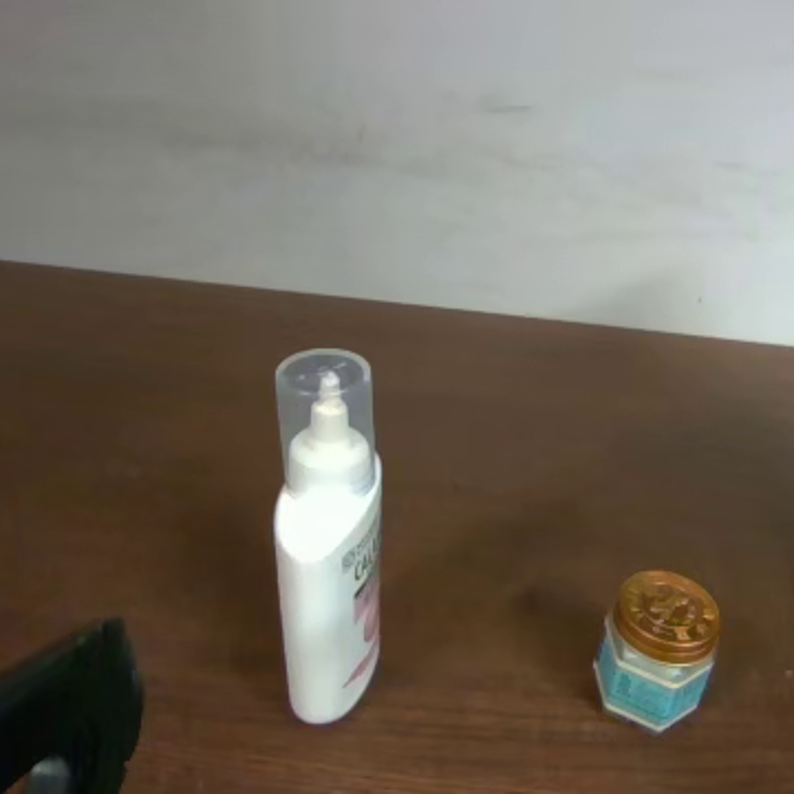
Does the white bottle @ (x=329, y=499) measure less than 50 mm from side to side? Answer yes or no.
Yes
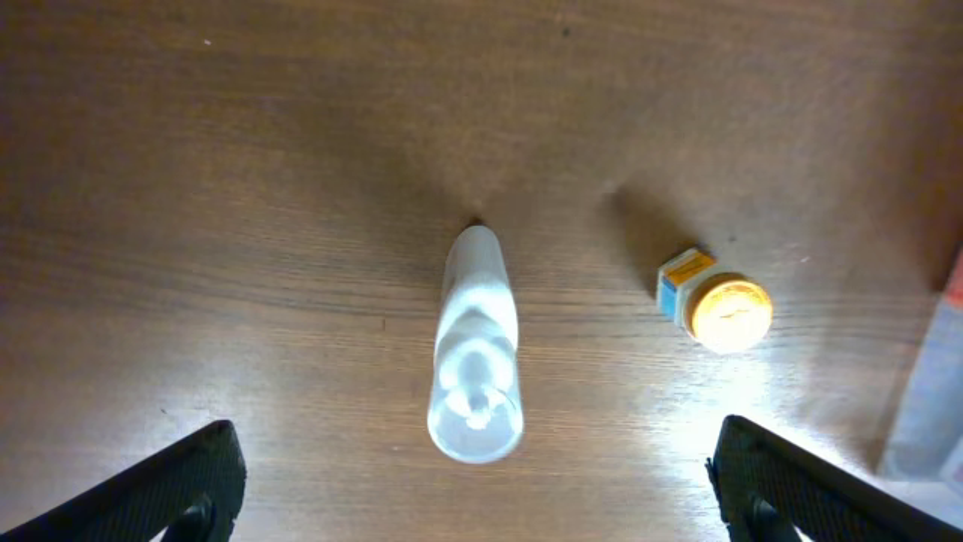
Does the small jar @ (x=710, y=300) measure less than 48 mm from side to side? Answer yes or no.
Yes
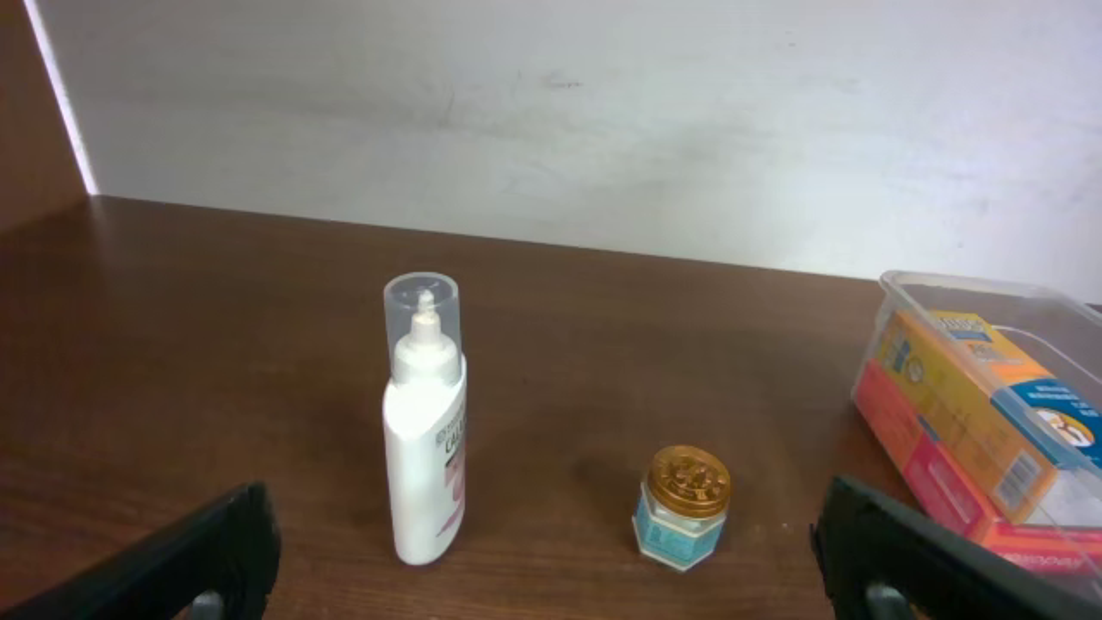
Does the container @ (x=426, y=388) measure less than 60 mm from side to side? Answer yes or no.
Yes
